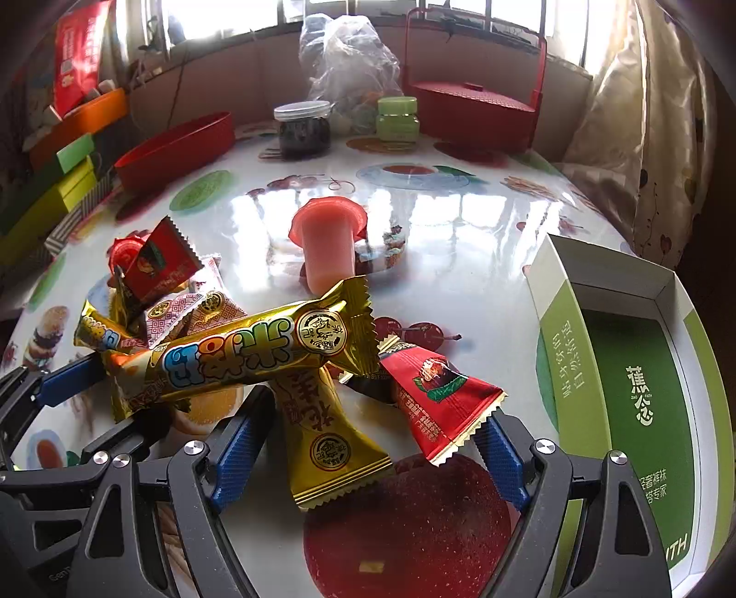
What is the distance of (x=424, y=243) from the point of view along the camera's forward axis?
18.4 centimetres

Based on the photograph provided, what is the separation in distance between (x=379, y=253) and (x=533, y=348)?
109 mm

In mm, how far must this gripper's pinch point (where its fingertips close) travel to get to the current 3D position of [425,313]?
50

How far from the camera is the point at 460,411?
0.087 m

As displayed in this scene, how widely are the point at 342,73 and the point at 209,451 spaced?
0.441m

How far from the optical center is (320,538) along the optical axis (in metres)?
0.083

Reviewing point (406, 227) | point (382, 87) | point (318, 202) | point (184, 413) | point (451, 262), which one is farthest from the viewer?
point (382, 87)

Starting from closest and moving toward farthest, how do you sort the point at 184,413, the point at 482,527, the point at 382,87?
the point at 482,527 < the point at 184,413 < the point at 382,87

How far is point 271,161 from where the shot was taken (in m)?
0.289

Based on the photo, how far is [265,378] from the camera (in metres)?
0.095

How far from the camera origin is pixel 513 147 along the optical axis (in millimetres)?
327

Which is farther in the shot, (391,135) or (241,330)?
(391,135)

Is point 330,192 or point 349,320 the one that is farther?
point 330,192

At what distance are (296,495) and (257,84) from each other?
2.139 feet

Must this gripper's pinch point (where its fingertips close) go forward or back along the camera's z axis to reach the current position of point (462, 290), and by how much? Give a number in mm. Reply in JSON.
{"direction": "forward", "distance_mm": 28}

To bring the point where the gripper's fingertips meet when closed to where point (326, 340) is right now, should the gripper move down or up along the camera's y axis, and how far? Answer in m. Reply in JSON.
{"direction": "up", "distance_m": 0.027}

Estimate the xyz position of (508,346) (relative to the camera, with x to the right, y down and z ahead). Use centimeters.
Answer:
(7.3, 1.7, 13.3)

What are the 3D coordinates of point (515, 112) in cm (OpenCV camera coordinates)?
(20.7, -28.0, 28.0)

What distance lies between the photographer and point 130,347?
0.110 metres

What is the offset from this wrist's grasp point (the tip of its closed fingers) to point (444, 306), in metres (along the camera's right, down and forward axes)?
(0.041, -0.040, 0.021)

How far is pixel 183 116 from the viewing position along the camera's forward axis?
42.0 centimetres

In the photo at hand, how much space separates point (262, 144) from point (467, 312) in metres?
0.375

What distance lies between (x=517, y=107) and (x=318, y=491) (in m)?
0.477

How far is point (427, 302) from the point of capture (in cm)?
15.2

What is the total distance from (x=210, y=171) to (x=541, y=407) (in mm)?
407

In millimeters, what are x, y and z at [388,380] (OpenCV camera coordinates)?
(9, 27, 110)

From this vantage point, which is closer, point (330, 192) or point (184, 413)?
point (184, 413)
